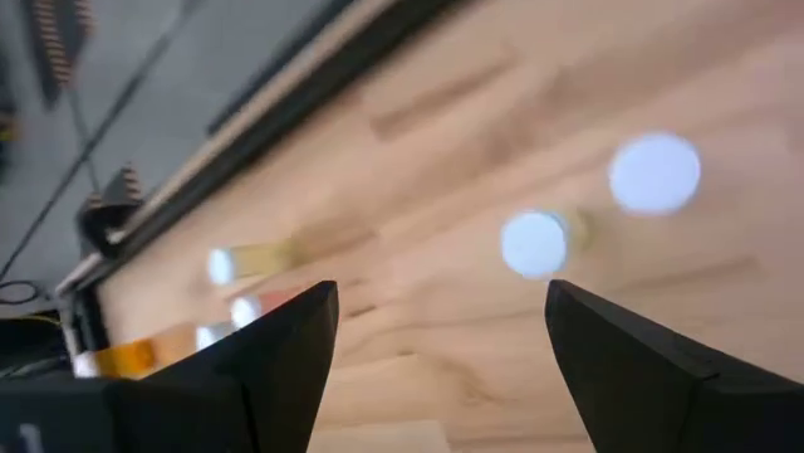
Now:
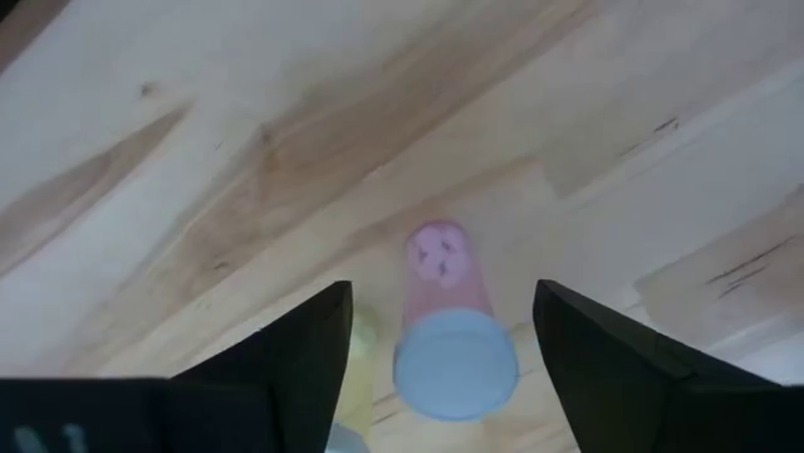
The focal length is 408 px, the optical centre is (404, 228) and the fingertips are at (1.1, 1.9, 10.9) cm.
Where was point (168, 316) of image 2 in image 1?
[456, 189]
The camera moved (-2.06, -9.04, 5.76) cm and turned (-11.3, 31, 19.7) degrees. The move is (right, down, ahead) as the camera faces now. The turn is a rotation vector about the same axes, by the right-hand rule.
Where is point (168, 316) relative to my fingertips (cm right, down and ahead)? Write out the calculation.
In image 1: (456, 189)
Lens distortion: small
Without the rotation = (456, 189) rotated by (11.3, -31, -19.7) degrees = (191, 121)
Shift in y = 121 - 316 = -195 px
Pixels from centre = 121 - 228 = -107 px
Depth = (focal length * move down - pixels from centre * move ahead) / shift = (408 * (-9.04) - (-107) * 5.76) / (-195) = (-3688.32 - (-616.32)) / (-195) = -3072 / (-195) = 15.8 cm
Right of the camera = (x - centre x) * depth / focal length = (168 - 404) * 15.8 / 408 = -9.1 cm
Down from the camera = (y - centre y) * depth / focal length = (316 - 228) * 15.8 / 408 = 3.4 cm
From the fingertips = (right, down, depth) - fingertips = (-9.1, 3.4, 15.8) - (1.1, 1.9, 10.9) = (-10.2, 1.5, 4.9) cm
Between the fingers? no
